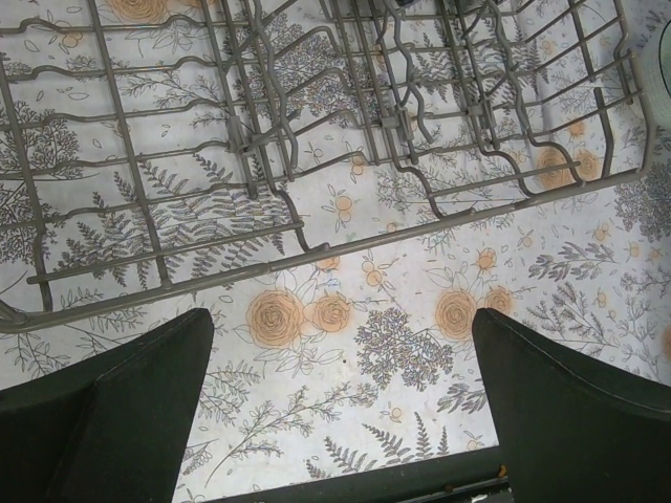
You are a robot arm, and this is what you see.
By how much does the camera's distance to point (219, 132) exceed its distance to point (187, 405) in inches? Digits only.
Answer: 7.4
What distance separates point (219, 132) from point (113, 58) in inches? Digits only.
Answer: 3.2
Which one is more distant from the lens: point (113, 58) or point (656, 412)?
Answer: point (113, 58)
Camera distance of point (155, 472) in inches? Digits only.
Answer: 4.2
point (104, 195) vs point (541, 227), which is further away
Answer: point (541, 227)
